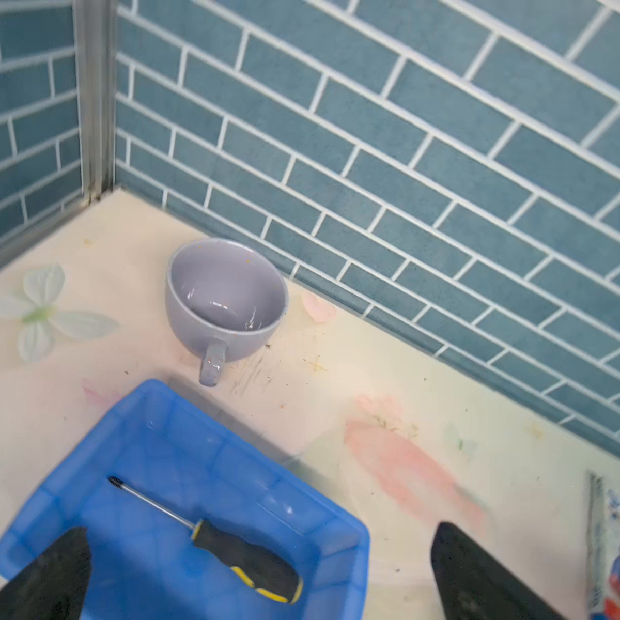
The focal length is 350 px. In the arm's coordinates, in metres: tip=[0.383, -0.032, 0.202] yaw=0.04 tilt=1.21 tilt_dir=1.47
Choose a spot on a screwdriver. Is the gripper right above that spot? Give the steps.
Screwdriver: at (259, 567)
Spot straight below the gripper: (162, 596)
Error right in the picture ≈ 0.063 m
Error up in the picture ≈ 0.017 m
Picture right, in the arm's axes = (cos(yaw), sin(yaw)) = (cos(0.04), sin(0.04)) = (0.999, 0.040)
Picture up, in the arm's axes = (-sin(yaw), cos(yaw)) = (-0.040, 0.999)
Move = error right × picture right + error up × picture up = 0.063 × (0.999, 0.040) + 0.017 × (-0.040, 0.999) = (0.062, 0.020) m
Target = tip + move = (0.383, -0.032) + (0.062, 0.020) = (0.445, -0.012) m
Length of the move = √(0.062² + 0.020²) = 0.065 m
Lined up (within 0.02 m)? 0.065 ≥ 0.02, so no
